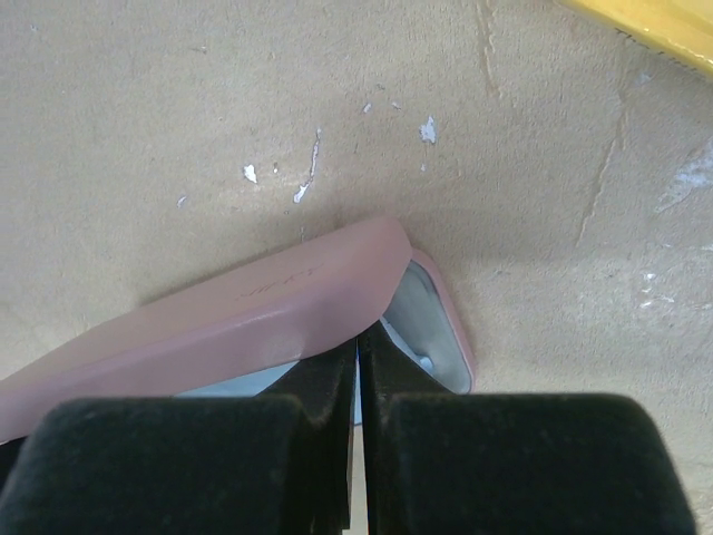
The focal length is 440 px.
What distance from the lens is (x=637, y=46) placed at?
0.126 m

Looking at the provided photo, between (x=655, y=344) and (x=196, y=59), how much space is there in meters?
0.199

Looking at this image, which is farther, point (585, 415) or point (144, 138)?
point (144, 138)

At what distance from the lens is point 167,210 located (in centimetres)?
18.9

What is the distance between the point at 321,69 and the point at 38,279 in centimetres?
18.8

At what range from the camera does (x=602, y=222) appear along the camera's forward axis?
0.147 metres

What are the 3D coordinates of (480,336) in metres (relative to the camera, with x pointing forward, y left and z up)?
(0.175, -0.047, -0.025)

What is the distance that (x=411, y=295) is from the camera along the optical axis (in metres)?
0.166

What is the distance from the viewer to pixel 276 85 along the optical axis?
0.157 m

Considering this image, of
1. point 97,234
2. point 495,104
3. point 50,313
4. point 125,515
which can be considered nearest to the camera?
point 125,515

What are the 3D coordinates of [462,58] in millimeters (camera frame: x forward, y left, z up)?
(139, -32, 69)

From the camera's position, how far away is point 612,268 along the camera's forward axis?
0.152 metres

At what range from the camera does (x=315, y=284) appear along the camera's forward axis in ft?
0.361

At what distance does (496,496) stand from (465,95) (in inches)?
5.31

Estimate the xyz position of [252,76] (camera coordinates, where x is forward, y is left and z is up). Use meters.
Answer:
(0.158, 0.040, 0.072)

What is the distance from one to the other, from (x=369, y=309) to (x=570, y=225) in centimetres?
8.4

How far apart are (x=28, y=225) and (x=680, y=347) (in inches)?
11.43

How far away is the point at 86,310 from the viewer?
0.226m

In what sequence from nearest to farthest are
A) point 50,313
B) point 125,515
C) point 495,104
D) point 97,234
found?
point 125,515
point 495,104
point 97,234
point 50,313

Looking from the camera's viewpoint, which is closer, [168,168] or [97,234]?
[168,168]

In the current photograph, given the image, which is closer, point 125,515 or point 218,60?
point 125,515

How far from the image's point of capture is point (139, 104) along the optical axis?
17.3 cm

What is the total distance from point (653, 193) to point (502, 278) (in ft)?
0.181
